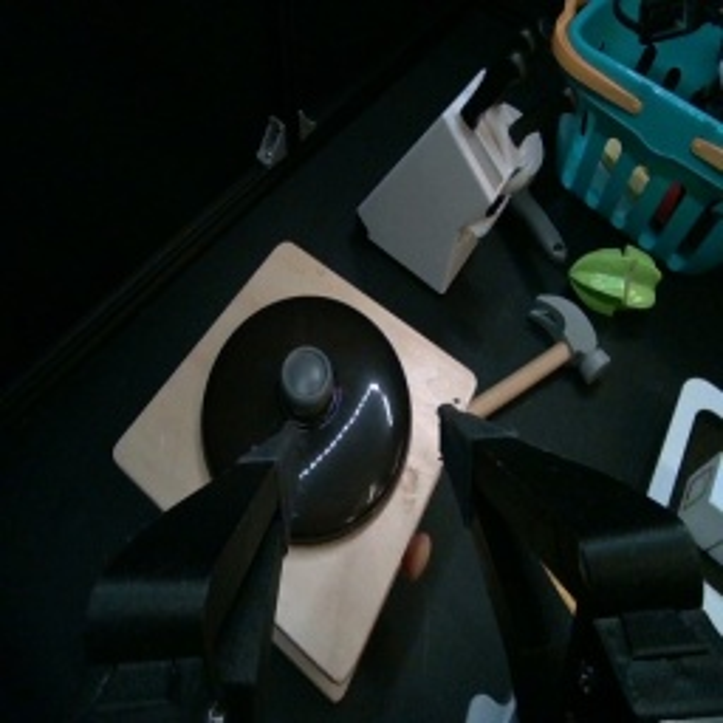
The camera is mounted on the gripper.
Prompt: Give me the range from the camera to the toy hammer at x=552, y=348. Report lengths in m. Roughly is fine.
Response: Approx. 0.41 m.

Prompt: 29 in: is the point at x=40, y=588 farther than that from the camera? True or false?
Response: False.

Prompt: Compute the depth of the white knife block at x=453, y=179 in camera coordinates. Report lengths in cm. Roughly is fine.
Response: Approx. 38 cm.

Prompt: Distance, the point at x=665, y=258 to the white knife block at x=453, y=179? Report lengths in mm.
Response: Approx. 261 mm.

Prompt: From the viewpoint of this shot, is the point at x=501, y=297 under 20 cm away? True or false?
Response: False.

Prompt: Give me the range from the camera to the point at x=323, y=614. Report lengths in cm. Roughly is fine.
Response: Approx. 25 cm.

